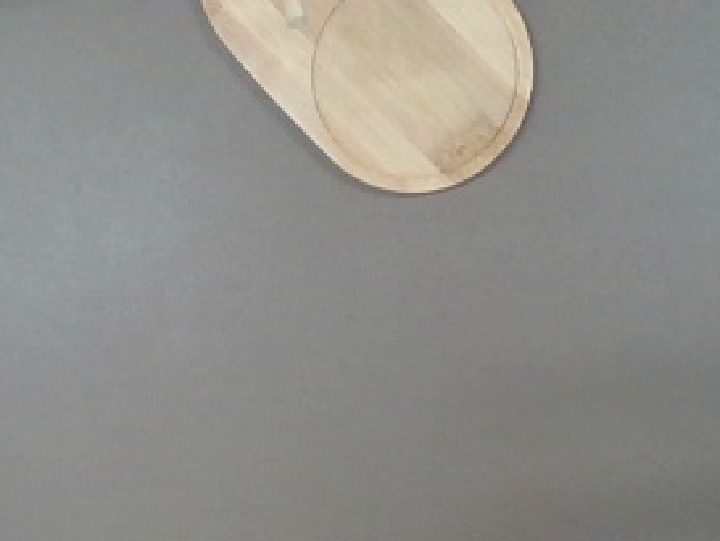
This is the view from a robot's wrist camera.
Pixel <278, 323> has a depth from the camera of 0.63 metres.
From where the picture was taken, pixel <338, 397> is about 0.63 metres away.
Looking through the camera, pixel <130, 54> is about 0.63 metres away.
Looking through the camera, pixel <689, 370> is about 0.63 metres away.
A straight line from pixel <278, 323> to pixel <684, 217> would be 0.25 metres long.
